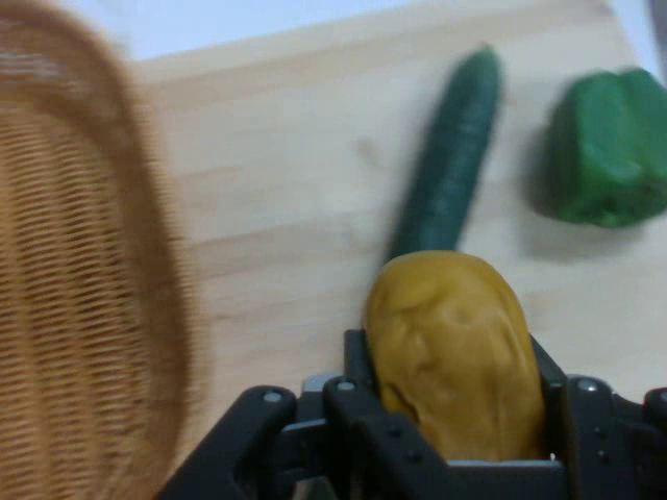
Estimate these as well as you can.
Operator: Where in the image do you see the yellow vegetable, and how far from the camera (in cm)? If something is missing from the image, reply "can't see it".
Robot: (453, 349), 14.2 cm
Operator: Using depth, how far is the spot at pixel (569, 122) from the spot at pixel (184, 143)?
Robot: around 22.9 cm
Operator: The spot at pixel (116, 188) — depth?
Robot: around 37.4 cm
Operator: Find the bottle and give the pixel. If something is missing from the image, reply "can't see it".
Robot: can't see it
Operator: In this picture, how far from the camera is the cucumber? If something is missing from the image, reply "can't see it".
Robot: around 35.4 cm
